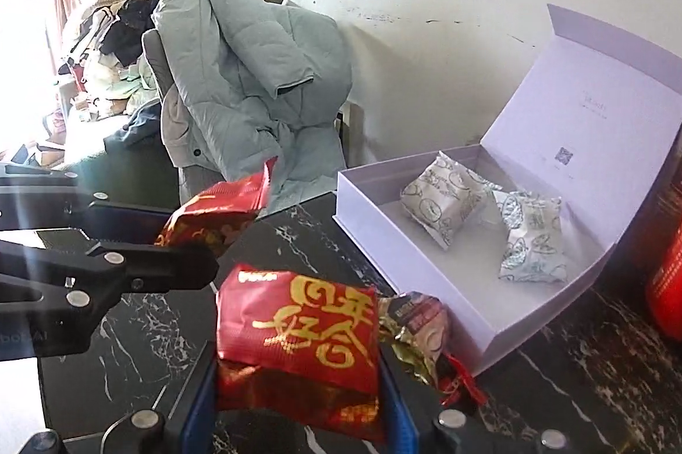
Width of the red snack packet at (294, 338) please. [mm] about 49 mm
What is the distance between the camera and the red snack packet at (294, 338) (mm)? about 95 mm
